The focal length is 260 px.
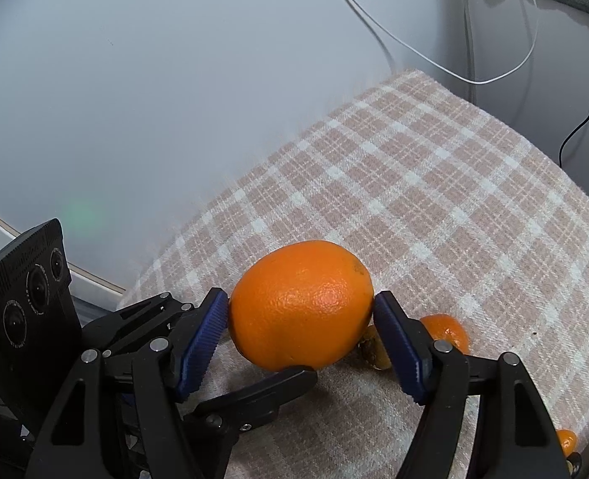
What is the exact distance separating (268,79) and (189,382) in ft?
0.747

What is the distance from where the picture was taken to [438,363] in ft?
0.216

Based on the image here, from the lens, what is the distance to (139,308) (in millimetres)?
154

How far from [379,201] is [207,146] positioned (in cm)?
15.8

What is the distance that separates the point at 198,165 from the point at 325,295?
0.606 feet

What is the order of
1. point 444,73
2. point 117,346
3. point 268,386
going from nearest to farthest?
point 268,386 < point 117,346 < point 444,73

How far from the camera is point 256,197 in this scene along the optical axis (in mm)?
233

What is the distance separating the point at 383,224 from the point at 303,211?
0.215ft

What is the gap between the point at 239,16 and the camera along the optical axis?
0.468 feet

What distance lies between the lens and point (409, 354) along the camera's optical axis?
72 millimetres

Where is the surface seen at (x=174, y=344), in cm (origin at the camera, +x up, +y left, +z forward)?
(-3.6, 4.0, 7.5)

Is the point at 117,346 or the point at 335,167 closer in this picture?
the point at 117,346

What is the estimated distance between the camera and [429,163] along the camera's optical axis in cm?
17.9

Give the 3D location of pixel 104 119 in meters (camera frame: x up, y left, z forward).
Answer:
(0.094, 0.154, 0.148)

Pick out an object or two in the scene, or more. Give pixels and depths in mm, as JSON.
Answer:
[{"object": "small orange", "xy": [446, 332], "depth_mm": 106}]

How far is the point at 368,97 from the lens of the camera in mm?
236

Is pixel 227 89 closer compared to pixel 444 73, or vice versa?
pixel 227 89

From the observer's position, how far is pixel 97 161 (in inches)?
6.61
